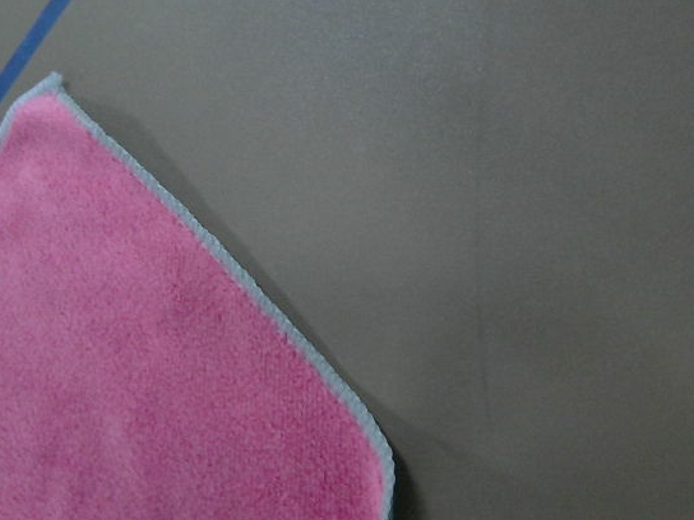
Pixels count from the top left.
Input: camera to pixel <114, 425> distance pls
[a] 22cm [b] 7cm [c] 10cm [d] 15cm
Output: [a]
Input: Give the 3D distance separating pixel <114, 425> and pixel <505, 303>.
[a] 15cm [b] 8cm
Output: [a]
Input: From this vantage point, how far off is pixel <633, 69>?
[a] 28cm [b] 45cm [c] 72cm [d] 17cm
Output: [d]
Input: Depth reading at pixel <505, 303>?
[a] 4cm [b] 2cm [c] 18cm [d] 9cm
Output: [c]
Input: For this image, is pixel <304, 226> less than 30cm away from the camera?
[a] No [b] Yes
Output: [b]
Input: What distance separates pixel <304, 226> from pixel <232, 357>?
[a] 8cm [b] 5cm
Output: [b]
Input: Estimate depth: pixel <411, 376>.
[a] 9cm [b] 38cm [c] 19cm
Output: [c]
Input: what is distance between pixel <633, 69> and pixel <263, 154>
[a] 12cm [b] 22cm
Output: [a]
